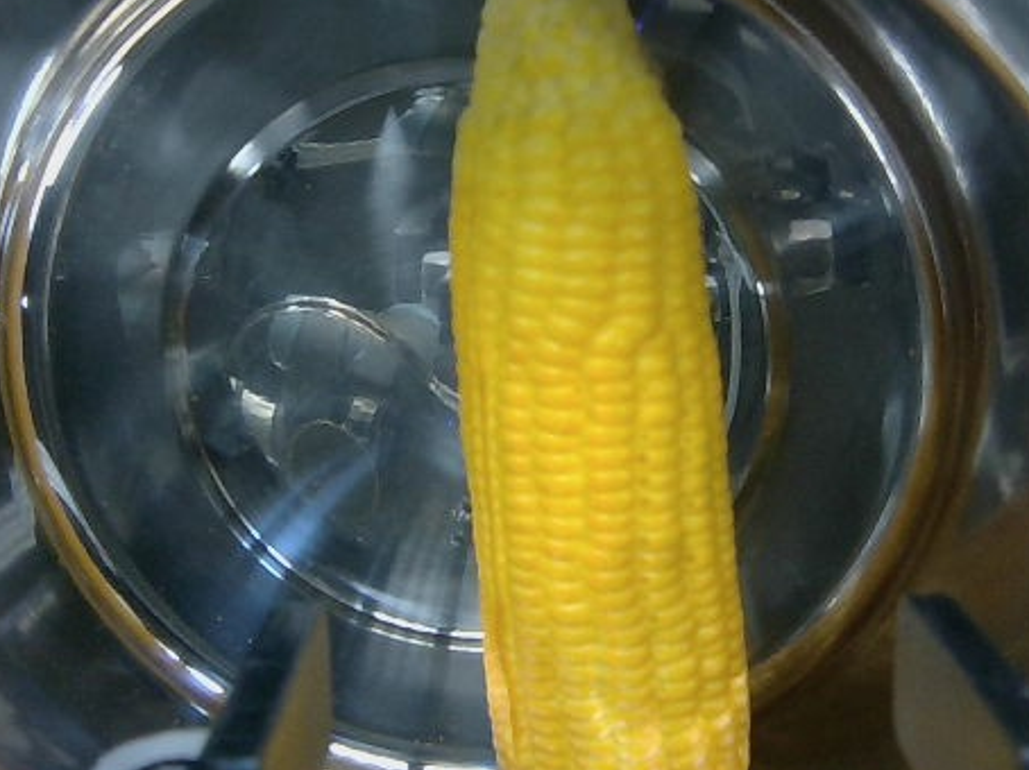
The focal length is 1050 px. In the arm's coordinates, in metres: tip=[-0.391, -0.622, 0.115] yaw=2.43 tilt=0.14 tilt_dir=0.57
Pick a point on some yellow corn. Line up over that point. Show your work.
Yellow corn: at (585, 331)
Going straight down, the gripper lands at: (600, 570)
Gap right in the picture: about -0.003 m
Gap up in the picture: about 0.042 m
Picture right, in the arm's axes = (cos(yaw), sin(yaw)) = (cos(2.43), sin(2.43)) = (-0.757, 0.653)
Picture up, in the arm's axes = (-sin(yaw), cos(yaw)) = (-0.653, -0.757)
Move = gap right * picture right + gap up * picture up = -0.003 * (-0.757, 0.653) + 0.042 * (-0.653, -0.757) = (-0.025, -0.034) m
Target = tip + move = (-0.391, -0.622) + (-0.025, -0.034) = (-0.416, -0.656) m
Distance to move = sqrt((-0.025)^2 + (-0.034)^2) = 0.042 m
Lined up before moving (within 0.02 m)? 0.042 >= 0.02, so no
